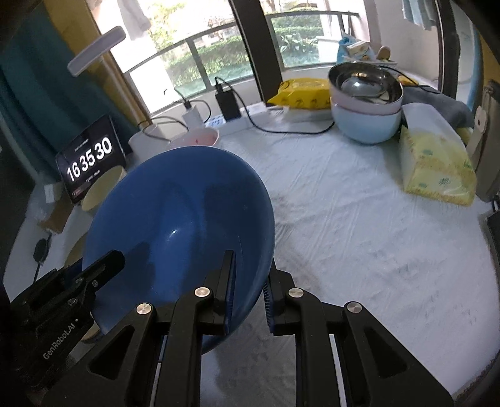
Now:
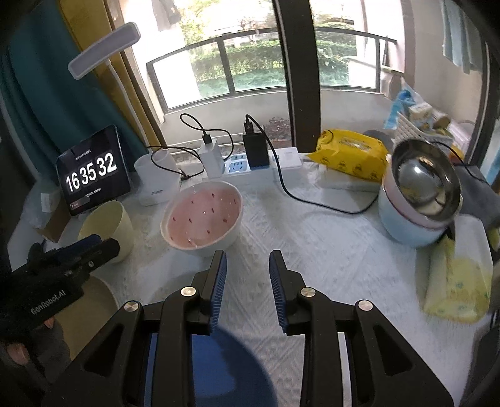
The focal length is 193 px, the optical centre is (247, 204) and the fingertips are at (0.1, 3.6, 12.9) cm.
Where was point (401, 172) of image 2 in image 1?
[344, 86]
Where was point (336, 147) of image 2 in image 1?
[292, 89]
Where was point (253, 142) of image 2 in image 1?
[225, 100]
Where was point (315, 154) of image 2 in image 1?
[275, 97]
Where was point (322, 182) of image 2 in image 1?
[286, 118]
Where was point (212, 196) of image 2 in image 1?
[196, 143]
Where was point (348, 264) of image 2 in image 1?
[317, 164]
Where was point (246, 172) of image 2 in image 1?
[223, 124]
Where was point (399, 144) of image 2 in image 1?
[335, 68]
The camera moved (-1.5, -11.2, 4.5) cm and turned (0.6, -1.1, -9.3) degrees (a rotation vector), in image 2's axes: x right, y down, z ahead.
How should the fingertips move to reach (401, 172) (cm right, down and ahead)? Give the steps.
Same point in image 1: (344, 86)
Lens distortion: too large to triangulate
Depth by eye ≈ 18.3 cm
Right of the camera ≈ 19.4 cm
Down from the camera ≈ -4.1 cm
From the fingertips = (right, down, depth) − fingertips = (19.4, -4.1, 18.3) − (0.1, 3.6, 12.9) = (19.3, -7.7, 5.4) cm
Is that point where the fingertips would close? no
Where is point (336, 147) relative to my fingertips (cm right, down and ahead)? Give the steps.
Same point in image 1: (292, 89)
Lens distortion: too large to triangulate
Depth by eye ≈ 27.9 cm
Right of the camera ≈ 14.5 cm
Down from the camera ≈ -9.3 cm
From the fingertips = (right, down, depth) − fingertips = (14.5, -9.3, 27.9) − (0.1, 3.6, 12.9) = (14.4, -12.9, 15.0) cm
Is that point where the fingertips would close? no
